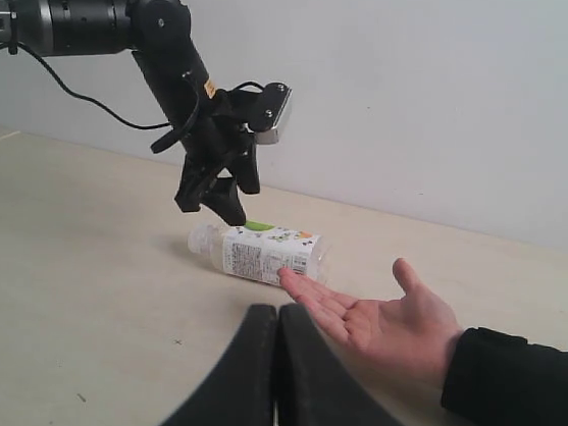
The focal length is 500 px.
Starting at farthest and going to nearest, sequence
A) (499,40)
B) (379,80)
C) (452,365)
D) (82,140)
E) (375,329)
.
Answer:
(82,140), (379,80), (499,40), (375,329), (452,365)

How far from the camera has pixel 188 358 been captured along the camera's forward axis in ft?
1.736

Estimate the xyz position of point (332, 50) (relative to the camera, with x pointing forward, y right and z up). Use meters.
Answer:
(0.731, 0.071, 0.237)

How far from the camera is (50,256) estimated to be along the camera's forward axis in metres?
0.687

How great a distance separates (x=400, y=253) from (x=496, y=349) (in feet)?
1.033

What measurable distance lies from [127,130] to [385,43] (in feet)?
1.779

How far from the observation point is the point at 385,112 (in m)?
0.743

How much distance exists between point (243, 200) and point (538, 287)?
45.5 centimetres

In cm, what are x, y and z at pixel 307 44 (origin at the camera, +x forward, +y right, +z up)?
(74.3, 3.5, 25.1)

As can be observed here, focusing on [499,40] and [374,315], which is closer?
[374,315]

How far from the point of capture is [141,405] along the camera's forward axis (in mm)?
477

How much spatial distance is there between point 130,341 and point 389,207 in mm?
457

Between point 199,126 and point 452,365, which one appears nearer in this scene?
point 452,365

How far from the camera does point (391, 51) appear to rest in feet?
2.283

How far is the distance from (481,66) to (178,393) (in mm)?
537

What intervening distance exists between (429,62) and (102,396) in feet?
1.854

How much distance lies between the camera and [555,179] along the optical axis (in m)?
0.687

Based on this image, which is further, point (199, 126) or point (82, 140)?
point (82, 140)

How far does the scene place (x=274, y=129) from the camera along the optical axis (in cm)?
47.8

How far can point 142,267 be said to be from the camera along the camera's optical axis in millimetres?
670

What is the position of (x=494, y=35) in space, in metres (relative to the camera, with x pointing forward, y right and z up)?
(0.634, 0.262, 0.223)

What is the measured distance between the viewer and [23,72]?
1030 millimetres

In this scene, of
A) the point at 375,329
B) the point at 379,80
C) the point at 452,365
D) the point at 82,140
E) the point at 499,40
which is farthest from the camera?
the point at 82,140
